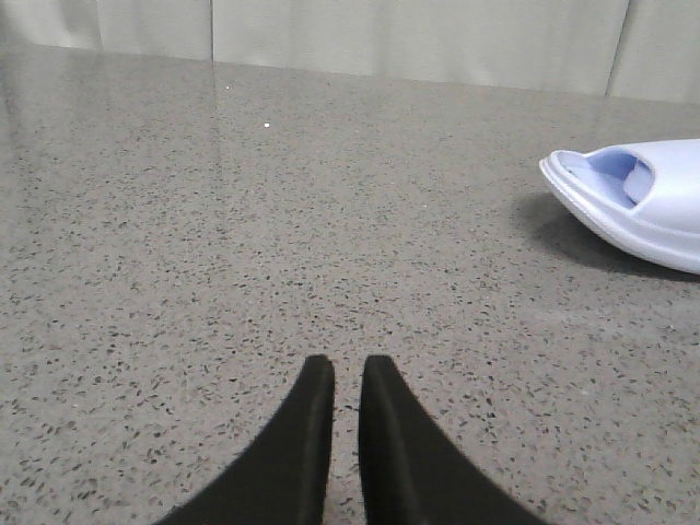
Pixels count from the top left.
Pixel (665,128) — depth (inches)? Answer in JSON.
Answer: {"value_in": 20}
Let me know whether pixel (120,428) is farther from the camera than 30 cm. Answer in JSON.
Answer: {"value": false}
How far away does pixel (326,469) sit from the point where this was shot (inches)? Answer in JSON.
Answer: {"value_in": 3}
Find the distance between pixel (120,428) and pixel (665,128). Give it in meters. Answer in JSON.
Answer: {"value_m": 0.53}
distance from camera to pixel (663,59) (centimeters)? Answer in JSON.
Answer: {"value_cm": 59}
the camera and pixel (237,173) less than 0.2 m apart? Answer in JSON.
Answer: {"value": false}
